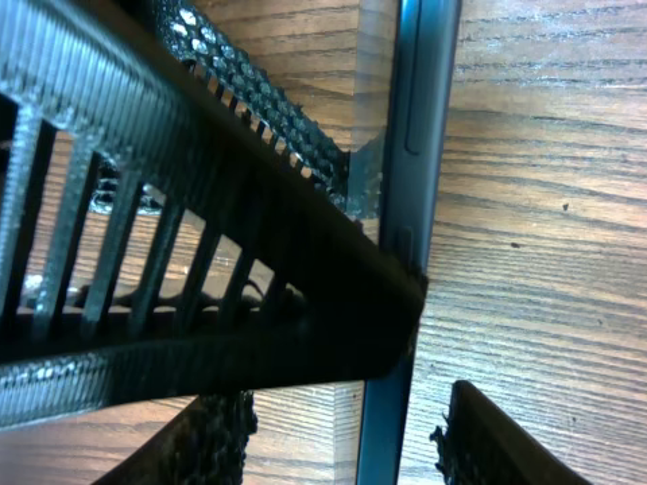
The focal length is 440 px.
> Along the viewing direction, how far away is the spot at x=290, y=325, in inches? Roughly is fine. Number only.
2
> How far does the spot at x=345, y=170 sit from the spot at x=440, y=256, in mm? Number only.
60
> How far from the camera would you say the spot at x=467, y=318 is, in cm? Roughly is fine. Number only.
17
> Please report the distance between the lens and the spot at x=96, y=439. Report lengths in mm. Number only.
260
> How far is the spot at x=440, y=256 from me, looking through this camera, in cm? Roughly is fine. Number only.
17
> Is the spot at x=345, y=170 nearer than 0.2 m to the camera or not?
yes
